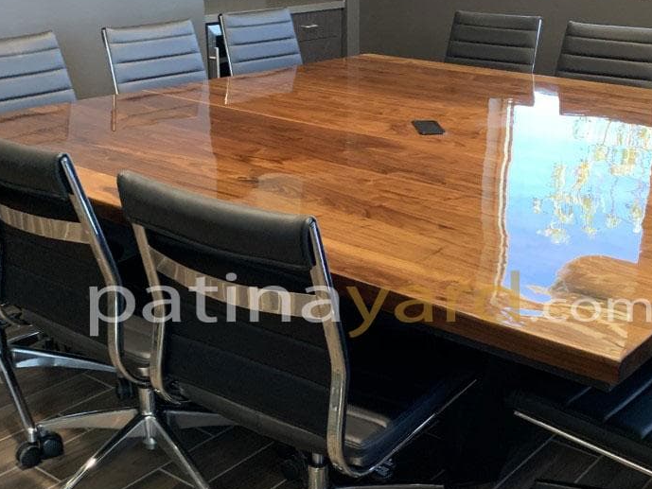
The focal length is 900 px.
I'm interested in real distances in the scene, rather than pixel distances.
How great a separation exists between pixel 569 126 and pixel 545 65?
2448 millimetres

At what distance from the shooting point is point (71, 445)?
2572mm

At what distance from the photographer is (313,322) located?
5.14 ft

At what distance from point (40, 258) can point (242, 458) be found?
0.81 metres

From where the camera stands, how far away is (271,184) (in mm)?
2215

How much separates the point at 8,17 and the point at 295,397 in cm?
310

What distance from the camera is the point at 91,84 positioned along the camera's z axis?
4488 millimetres

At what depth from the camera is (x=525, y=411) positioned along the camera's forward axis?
1.77m

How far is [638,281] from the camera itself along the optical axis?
1.65m

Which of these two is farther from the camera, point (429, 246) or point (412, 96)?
point (412, 96)

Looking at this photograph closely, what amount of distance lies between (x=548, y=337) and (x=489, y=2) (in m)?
4.17

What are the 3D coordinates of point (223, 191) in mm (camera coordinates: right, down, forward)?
(-240, -124, 2158)

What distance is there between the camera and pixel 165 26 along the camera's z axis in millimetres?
3690

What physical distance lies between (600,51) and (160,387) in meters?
2.64

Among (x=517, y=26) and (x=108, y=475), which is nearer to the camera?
(x=108, y=475)

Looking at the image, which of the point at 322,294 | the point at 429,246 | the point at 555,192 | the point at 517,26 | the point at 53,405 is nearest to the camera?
the point at 322,294

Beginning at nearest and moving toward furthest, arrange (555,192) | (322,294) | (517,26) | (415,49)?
1. (322,294)
2. (555,192)
3. (517,26)
4. (415,49)

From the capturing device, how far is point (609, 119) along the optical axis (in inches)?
115

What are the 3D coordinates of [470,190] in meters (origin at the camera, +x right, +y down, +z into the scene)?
(0.35, -0.13, 2.18)

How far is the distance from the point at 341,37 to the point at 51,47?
2.78m

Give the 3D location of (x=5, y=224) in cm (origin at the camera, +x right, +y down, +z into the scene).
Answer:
(-73, -4, 211)

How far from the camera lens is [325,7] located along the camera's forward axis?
18.5 ft
